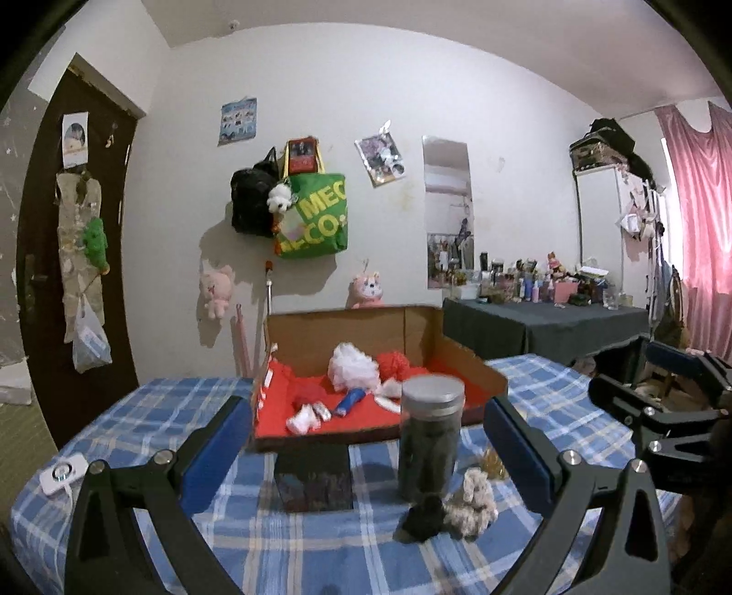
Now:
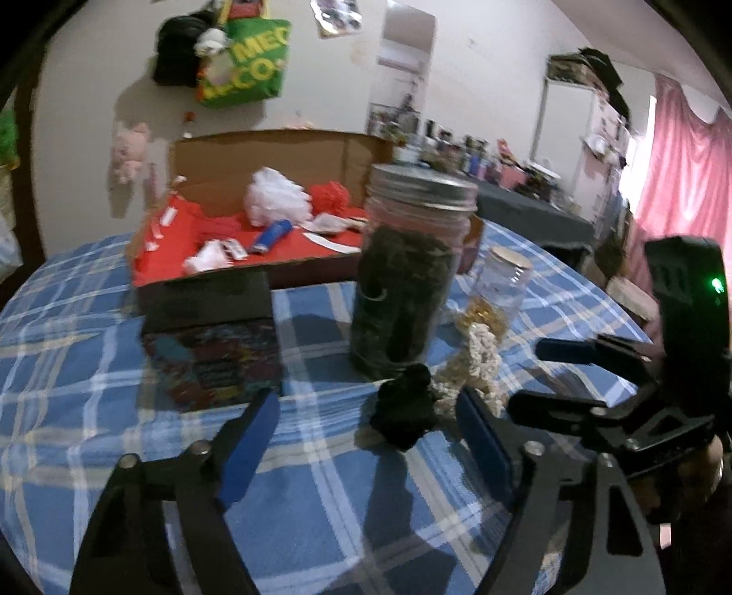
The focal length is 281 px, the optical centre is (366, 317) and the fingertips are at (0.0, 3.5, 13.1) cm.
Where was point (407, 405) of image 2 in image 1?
[423, 517]
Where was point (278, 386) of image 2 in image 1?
[350, 504]
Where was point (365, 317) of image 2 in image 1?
[404, 468]
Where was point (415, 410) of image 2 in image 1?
[427, 520]
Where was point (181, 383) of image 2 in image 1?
[294, 498]
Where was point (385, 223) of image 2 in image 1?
[412, 417]
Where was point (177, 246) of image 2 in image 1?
[278, 404]
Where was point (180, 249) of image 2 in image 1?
[280, 408]
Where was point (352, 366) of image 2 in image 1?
[398, 494]
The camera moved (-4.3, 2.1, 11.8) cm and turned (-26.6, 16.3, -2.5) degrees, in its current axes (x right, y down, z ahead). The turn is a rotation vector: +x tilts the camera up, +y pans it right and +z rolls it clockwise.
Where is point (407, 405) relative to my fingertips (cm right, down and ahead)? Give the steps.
Same point in image 1: (423, 517)
Lens distortion: too large to triangulate
Depth by eye ~ 13.9 cm
Right of the camera ~ 2.1 cm
Down from the camera ~ 4.5 cm
From the fingertips = (right, down, depth) - fingertips = (2.1, 4.5, 13.9) - (0.0, 3.5, 13.1) = (2.1, 1.0, 0.8) cm
Between the fingers? maybe
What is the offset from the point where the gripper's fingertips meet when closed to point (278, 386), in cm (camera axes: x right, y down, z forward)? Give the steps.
Same point in image 1: (350, 504)
Lens distortion: too large to triangulate
Depth by eye ~ 14.7 cm
Right of the camera ~ -4.9 cm
Down from the camera ~ 3.8 cm
From the fingertips = (right, down, depth) - fingertips = (-4.9, 3.8, 14.7) - (0.0, 3.5, 13.1) = (-4.9, 0.3, 1.6) cm
Between the fingers? no
